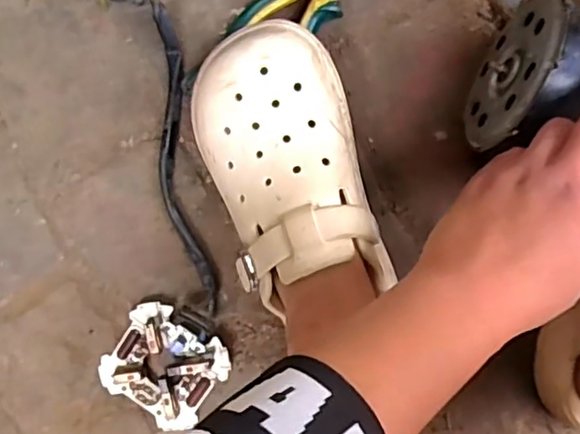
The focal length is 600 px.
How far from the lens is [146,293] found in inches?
18.77

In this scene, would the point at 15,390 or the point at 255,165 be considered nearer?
the point at 255,165

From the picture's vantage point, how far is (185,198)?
0.464 meters

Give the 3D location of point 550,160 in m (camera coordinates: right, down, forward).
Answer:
(0.139, -0.031, 0.330)

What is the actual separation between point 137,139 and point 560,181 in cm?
29.8

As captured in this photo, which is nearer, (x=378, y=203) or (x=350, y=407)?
(x=350, y=407)

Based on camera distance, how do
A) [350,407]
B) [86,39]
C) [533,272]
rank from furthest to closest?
[86,39] → [533,272] → [350,407]

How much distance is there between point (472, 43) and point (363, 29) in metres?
0.081

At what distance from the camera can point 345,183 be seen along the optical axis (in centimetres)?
38.6

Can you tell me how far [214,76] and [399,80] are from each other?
15.2 cm

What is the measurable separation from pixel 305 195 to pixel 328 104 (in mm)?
61

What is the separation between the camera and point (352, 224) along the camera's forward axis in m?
0.374

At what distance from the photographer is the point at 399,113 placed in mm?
460

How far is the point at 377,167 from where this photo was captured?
0.467 m

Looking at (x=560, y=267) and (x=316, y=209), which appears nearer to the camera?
(x=560, y=267)

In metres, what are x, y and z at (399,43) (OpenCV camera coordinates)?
(0.081, -0.129, 0.449)

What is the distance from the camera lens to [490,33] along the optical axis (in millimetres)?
454

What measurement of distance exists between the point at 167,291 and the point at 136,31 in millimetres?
204

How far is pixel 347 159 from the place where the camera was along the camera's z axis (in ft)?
1.290

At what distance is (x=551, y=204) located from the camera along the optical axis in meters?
0.317

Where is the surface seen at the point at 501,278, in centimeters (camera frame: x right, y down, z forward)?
(10.4, 3.0, 30.3)

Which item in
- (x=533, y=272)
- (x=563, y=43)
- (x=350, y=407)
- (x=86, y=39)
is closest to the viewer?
(x=350, y=407)

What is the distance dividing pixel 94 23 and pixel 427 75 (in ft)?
0.836
